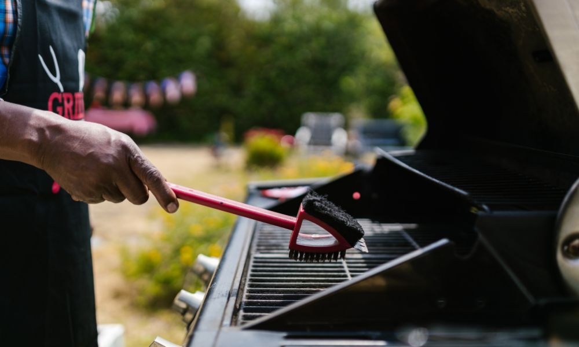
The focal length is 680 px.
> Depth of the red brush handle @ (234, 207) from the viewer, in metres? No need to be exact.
0.96 metres
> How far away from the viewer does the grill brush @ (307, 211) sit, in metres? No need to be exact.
0.90 metres
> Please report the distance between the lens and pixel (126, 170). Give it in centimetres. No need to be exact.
87 centimetres
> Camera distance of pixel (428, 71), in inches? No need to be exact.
53 inches
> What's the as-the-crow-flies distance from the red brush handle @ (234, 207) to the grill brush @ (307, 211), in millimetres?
117 millimetres
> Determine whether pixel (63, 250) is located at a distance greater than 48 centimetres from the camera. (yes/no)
yes
